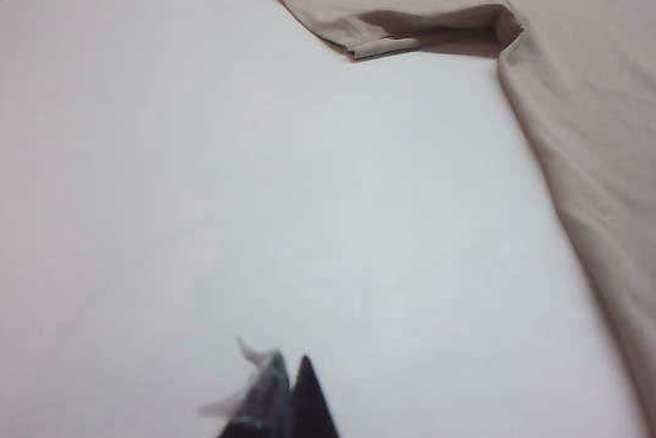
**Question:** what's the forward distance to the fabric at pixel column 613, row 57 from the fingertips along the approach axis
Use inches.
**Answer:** 14.4

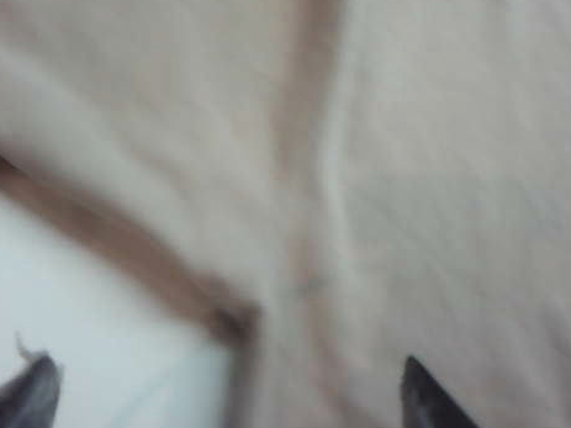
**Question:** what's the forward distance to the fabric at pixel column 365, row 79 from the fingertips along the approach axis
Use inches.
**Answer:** 6.4

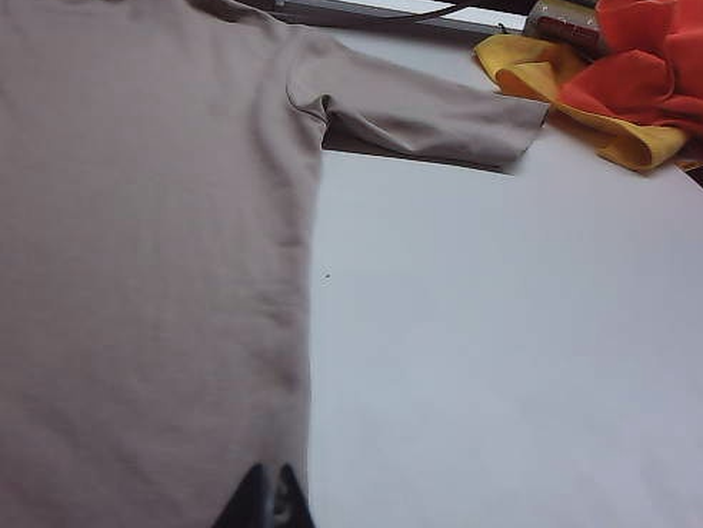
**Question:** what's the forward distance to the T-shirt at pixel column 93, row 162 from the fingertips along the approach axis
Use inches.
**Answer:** 11.5

